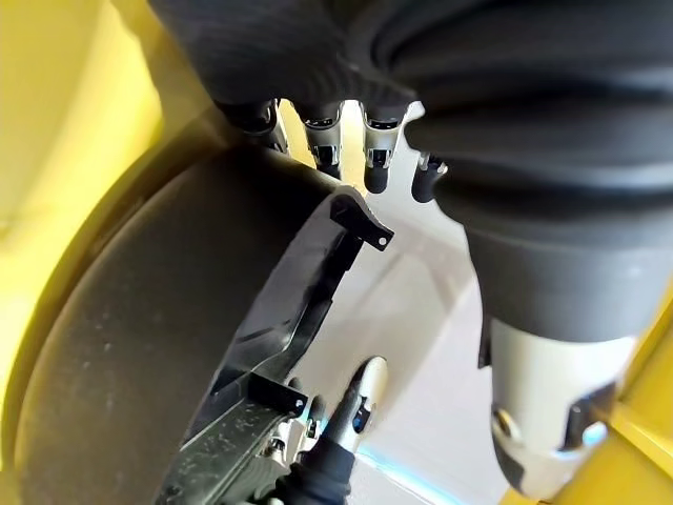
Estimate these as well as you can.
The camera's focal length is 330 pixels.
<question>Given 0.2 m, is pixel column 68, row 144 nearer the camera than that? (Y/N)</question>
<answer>Y</answer>
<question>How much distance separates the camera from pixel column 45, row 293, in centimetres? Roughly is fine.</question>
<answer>approximately 8 cm</answer>
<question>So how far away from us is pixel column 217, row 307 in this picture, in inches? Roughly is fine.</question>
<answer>approximately 3 in</answer>
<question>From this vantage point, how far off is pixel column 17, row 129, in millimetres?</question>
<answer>approximately 61 mm</answer>
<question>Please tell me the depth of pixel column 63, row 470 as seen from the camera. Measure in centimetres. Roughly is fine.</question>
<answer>approximately 7 cm</answer>
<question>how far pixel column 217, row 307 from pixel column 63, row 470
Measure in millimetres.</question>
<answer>approximately 49 mm</answer>
